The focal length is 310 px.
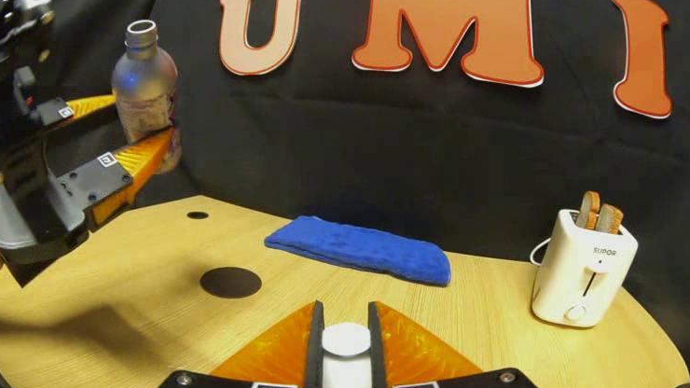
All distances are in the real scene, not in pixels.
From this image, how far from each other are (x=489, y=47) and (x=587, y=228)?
38.7 cm

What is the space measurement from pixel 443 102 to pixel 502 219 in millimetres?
287

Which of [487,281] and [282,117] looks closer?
[487,281]

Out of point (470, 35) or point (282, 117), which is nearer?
point (470, 35)

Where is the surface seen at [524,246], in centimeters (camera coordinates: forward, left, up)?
(53.4, -37.2, -13.0)

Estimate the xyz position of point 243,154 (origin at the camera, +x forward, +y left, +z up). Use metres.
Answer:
(0.746, 0.266, 0.116)

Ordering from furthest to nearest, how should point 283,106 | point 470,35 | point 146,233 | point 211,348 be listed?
1. point 283,106
2. point 146,233
3. point 470,35
4. point 211,348

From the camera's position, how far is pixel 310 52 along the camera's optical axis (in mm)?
579

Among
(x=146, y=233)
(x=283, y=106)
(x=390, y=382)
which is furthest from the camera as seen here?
(x=283, y=106)

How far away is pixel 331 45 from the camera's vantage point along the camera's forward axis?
1.830 ft

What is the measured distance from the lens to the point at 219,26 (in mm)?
655

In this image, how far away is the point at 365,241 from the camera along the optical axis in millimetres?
600

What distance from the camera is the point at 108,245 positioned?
0.439 metres

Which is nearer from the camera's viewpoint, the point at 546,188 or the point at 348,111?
the point at 546,188

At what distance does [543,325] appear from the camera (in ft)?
1.109

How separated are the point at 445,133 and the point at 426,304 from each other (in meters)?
0.347

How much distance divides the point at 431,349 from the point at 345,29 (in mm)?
631

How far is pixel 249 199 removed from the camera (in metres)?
0.785

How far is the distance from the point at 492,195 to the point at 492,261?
0.168 m

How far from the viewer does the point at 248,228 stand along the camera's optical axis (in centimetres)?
65.4

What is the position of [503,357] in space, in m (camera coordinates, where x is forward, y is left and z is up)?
(0.284, -0.199, -0.238)

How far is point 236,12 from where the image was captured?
62.0 cm

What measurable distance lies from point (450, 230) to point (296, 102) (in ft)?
1.520
